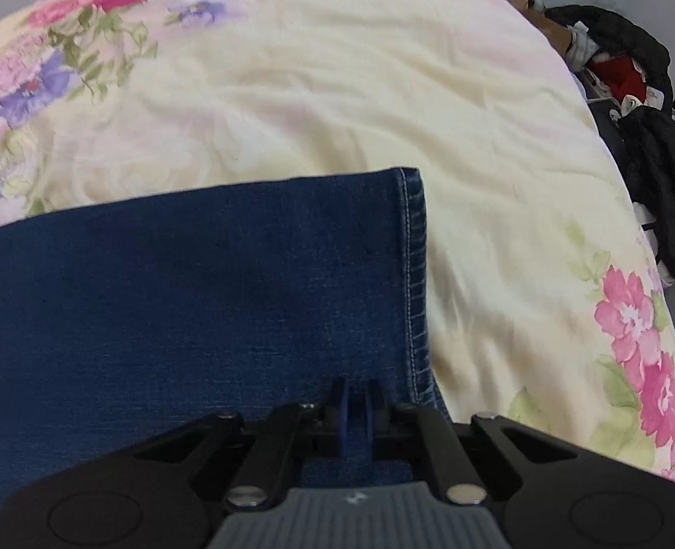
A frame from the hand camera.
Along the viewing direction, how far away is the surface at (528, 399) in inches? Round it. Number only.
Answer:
8
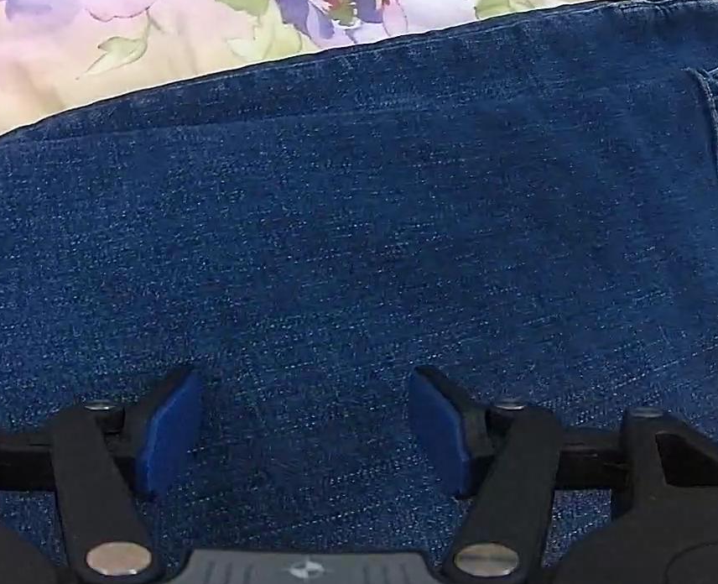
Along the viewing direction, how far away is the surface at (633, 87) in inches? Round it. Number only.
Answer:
10
